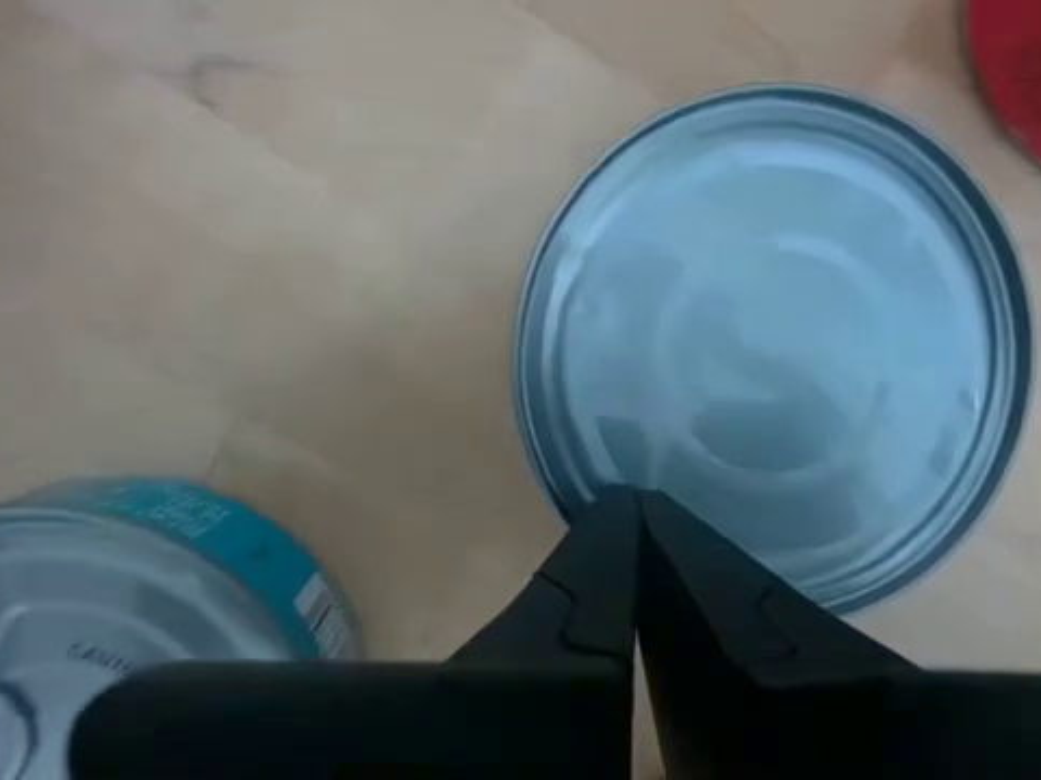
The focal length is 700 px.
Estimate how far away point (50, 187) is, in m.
0.120
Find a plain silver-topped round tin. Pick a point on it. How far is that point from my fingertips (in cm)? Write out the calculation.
Where the fingertips would meet: at (645, 513), depth ≈ 10.9 cm
Plain silver-topped round tin: at (775, 334), depth ≈ 12.4 cm
Forward = object depth - fingertip depth = 12.4 - 10.9 = 1.5 cm
Right of the fingertips ≈ 2.4 cm
Down from the fingertips ≈ -2.9 cm
Total distance = sqrt(forward^2 + right^2 + down^2) = sqrt(1.5^2 + 2.4^2 + (-2.9)^2) = 4.1 cm
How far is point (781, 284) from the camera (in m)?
0.123
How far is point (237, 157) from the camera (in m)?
0.123
